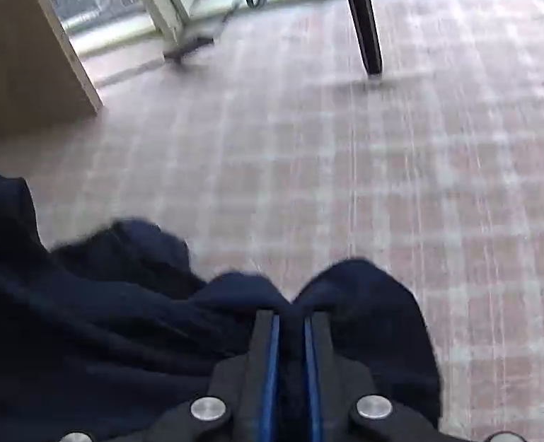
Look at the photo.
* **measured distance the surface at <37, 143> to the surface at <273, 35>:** 12.5 inches
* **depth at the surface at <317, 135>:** 13.7 inches
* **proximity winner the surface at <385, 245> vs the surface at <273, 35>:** the surface at <385, 245>
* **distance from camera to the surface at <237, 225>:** 12.9 inches
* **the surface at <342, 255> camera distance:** 10.9 inches
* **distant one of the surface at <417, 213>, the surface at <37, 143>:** the surface at <37, 143>
